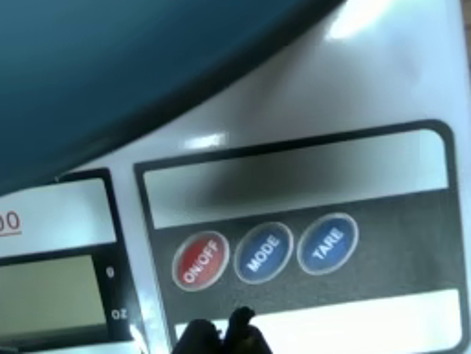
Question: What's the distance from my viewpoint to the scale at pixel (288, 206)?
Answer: 0.131 metres

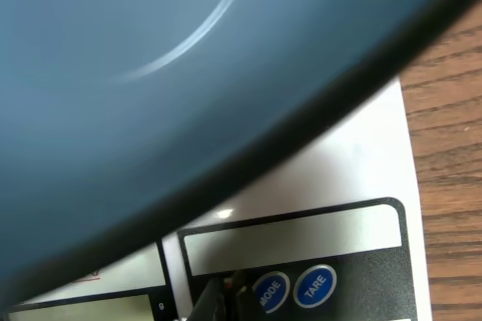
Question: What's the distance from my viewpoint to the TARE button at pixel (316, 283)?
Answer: 0.101 metres

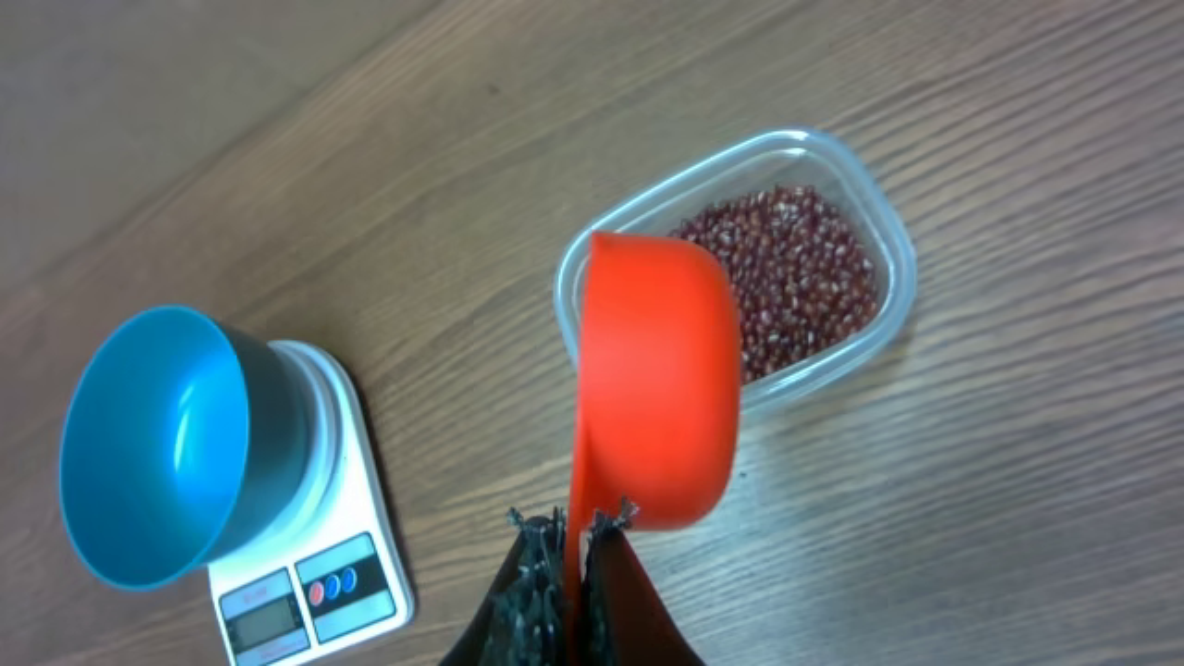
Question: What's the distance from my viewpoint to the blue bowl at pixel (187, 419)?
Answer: 0.428 metres

